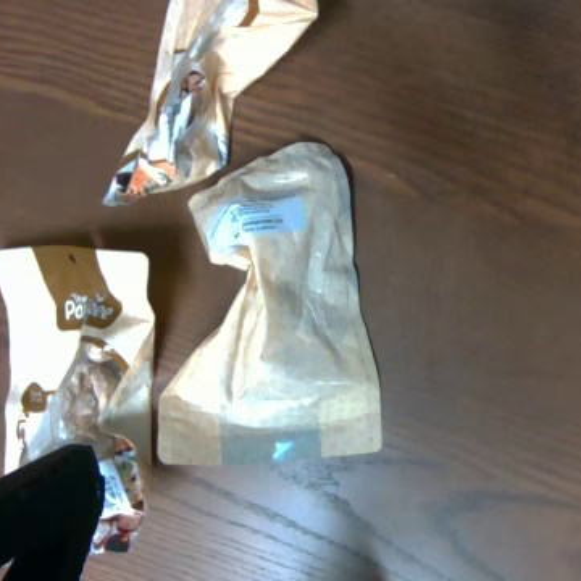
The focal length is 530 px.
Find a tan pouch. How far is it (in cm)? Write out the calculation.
Location: (270, 397)
Endpoints: (251, 163), (271, 460)
Span in pixels = √((271 − 251)² + (460 − 163)²) = 298 px
Physical span ≈ 20.7 cm
Distance from the camera = focal length × physical span / span in pixels = 530 × 20.7 / 298 = 36.8 cm
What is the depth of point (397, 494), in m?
0.38
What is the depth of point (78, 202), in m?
0.41
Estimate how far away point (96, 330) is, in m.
0.36
